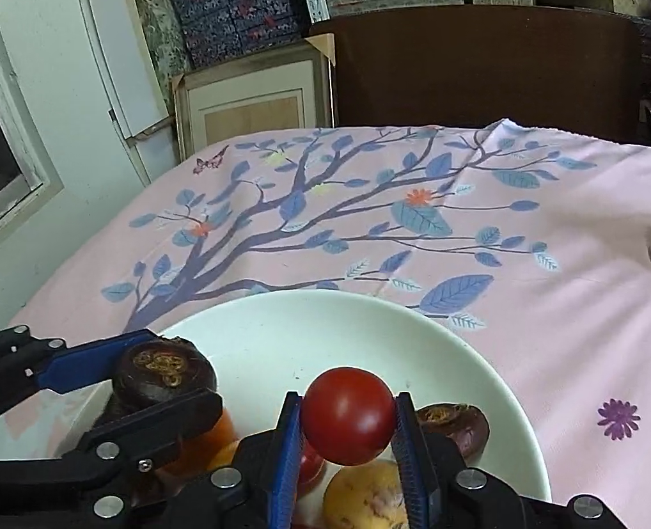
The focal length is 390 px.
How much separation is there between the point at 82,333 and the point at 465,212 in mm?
356

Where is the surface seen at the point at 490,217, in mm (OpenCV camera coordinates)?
(135, -41, 305)

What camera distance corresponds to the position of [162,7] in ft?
3.90

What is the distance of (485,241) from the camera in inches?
11.16

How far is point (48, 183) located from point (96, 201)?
0.638 feet

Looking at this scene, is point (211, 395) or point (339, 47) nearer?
point (211, 395)

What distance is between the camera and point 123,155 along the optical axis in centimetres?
125.7

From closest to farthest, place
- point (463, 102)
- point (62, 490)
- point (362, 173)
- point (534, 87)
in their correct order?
point (62, 490) → point (362, 173) → point (534, 87) → point (463, 102)

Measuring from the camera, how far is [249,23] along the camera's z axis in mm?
1160

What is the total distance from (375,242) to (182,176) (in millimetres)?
361

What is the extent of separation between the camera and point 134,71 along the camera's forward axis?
3.919 feet

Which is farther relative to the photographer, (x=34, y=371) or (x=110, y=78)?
(x=110, y=78)

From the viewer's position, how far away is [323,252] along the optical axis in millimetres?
322

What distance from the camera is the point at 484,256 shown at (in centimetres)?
27.2

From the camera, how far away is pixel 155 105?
1.31 metres

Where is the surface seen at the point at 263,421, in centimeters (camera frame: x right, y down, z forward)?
(-3.4, 8.4, 19.9)

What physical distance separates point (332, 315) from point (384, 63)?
0.96 m
